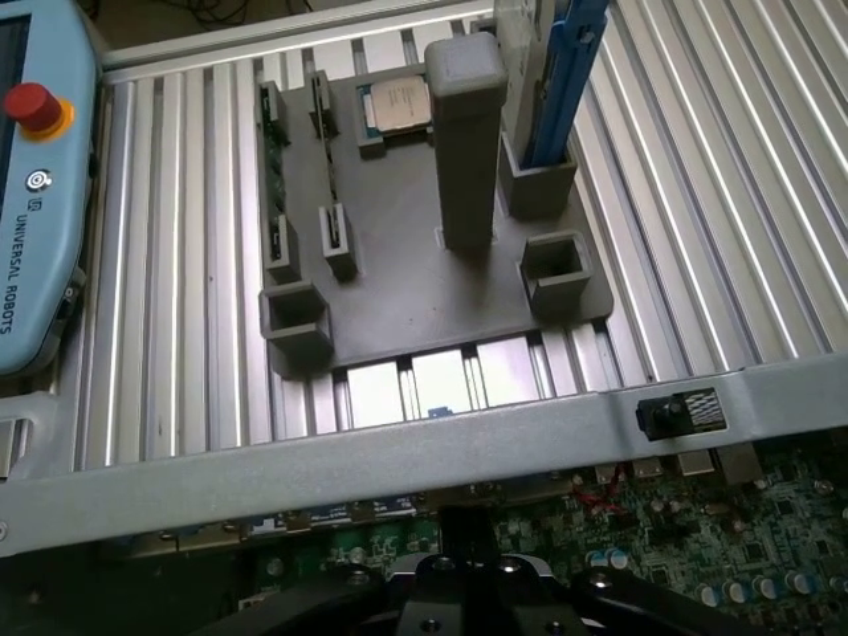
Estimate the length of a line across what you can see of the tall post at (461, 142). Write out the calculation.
True span ≈ 2.9 cm
Opposite edges: (434, 146), (499, 139)
Span in the image = sqrt((499 - 434)^2 + (146 - 139)^2) = 65 px
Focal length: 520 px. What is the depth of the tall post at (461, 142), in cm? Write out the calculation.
Distance = focal length * true span / span in the image = 520 * 2.9 / 65 = 23.2 cm
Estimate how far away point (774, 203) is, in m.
0.332
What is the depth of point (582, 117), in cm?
36.9
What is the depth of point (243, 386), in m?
0.315
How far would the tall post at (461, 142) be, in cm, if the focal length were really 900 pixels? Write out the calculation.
Distance = focal length * true span / span in the image = 900 * 2.9 / 65 = 40.2 cm
